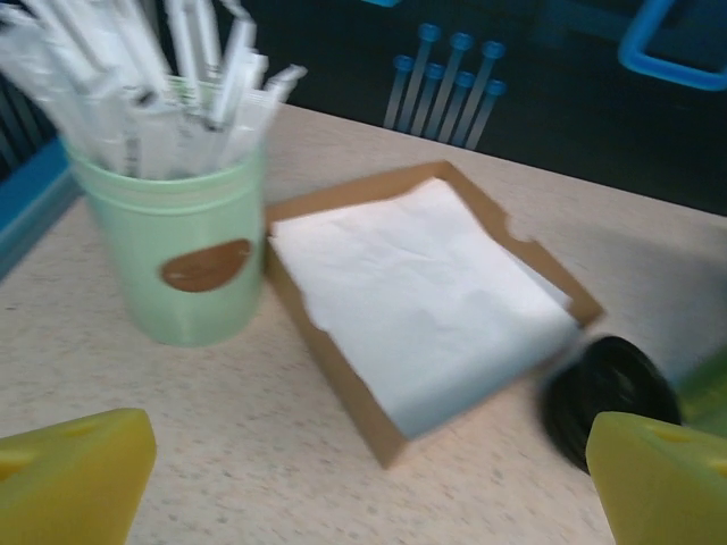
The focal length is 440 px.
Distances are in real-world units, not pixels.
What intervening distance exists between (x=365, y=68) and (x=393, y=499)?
45.8cm

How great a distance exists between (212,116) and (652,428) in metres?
0.259

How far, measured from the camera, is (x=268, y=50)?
52.9 cm

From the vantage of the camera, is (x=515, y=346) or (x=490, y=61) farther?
(x=490, y=61)

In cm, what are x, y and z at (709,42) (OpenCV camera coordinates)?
(35.7, -23.7, 45.3)

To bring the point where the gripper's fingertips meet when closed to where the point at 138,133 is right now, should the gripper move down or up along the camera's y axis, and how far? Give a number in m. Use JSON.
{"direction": "up", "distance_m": 0.093}

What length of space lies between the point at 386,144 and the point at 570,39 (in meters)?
0.228

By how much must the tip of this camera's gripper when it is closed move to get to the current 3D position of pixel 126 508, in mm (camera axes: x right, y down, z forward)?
(-47, 12, -8)

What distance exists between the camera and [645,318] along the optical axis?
1.436 feet

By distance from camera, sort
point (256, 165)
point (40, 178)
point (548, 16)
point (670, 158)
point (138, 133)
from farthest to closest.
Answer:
1. point (670, 158)
2. point (548, 16)
3. point (40, 178)
4. point (256, 165)
5. point (138, 133)

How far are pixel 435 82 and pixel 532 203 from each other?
0.607ft

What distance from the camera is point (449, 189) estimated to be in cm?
45.3

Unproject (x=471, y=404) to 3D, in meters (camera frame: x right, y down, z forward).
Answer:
(0.076, 0.093, 0.310)

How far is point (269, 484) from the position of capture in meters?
0.280

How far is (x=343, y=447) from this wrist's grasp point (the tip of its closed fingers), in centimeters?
22.8

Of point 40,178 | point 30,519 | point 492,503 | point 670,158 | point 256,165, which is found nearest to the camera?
point 30,519

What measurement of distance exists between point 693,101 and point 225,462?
59.8 centimetres

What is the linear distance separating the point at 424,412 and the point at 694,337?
31.6 centimetres

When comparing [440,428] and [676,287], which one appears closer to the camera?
[440,428]

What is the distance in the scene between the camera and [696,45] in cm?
45.7

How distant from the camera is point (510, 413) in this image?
343mm

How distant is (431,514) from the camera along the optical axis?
0.286 metres

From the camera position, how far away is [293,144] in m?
0.516

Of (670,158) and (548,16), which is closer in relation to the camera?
(548,16)

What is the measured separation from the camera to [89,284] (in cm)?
34.9

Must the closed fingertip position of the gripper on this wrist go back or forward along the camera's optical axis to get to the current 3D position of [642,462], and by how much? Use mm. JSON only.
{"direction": "back", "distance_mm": 17}

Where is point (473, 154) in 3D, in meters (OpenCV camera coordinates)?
(0.142, -0.151, 0.571)
